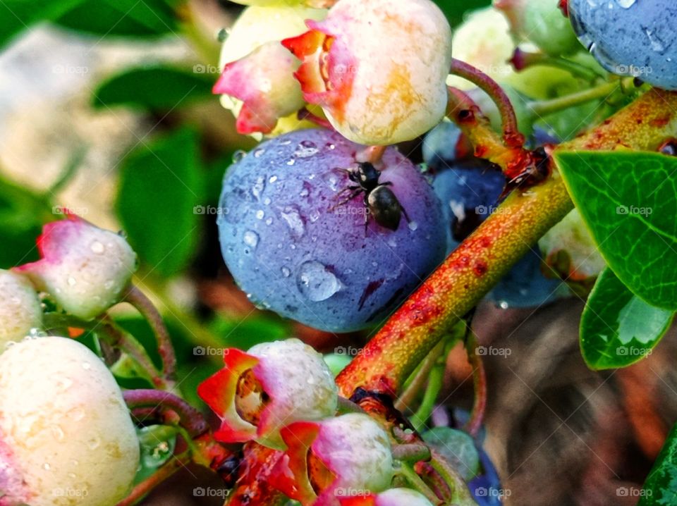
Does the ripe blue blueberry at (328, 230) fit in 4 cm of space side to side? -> Yes
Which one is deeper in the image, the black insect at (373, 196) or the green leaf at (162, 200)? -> The green leaf
